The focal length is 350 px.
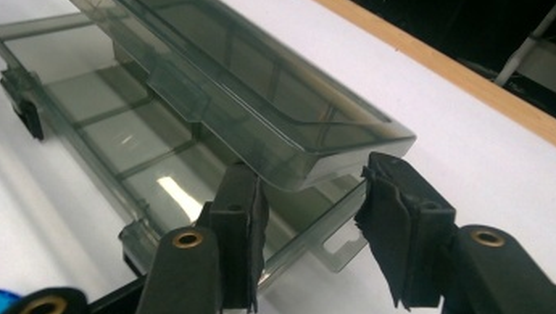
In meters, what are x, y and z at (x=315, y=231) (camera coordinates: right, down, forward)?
(0.015, 0.031, 0.145)

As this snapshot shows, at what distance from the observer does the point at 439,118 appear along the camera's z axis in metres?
0.292

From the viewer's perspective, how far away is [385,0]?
5.831ft

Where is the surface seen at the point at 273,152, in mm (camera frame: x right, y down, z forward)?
(-1, -1, 93)

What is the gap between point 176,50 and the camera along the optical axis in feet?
0.380

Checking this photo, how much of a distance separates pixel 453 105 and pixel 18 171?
324 mm

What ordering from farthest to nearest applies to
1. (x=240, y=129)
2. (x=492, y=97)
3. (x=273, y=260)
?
(x=492, y=97)
(x=273, y=260)
(x=240, y=129)

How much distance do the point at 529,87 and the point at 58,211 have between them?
6.909 ft

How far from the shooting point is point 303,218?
184mm

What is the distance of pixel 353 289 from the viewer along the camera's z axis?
17.3cm

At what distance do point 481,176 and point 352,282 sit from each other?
0.144m

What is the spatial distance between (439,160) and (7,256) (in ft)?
0.855

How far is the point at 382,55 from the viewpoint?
0.347 m

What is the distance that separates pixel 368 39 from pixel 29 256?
0.339 metres

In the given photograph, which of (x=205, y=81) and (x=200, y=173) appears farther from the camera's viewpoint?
(x=200, y=173)

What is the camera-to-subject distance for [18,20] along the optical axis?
27.0 centimetres

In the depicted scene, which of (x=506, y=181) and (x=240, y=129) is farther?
(x=506, y=181)

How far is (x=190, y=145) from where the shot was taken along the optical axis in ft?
0.703

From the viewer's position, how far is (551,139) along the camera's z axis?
34.3 cm

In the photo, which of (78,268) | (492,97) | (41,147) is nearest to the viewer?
(78,268)

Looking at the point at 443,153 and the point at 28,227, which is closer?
the point at 28,227

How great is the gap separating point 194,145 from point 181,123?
2.0cm

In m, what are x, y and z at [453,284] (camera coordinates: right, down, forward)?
(0.035, 0.026, 0.069)
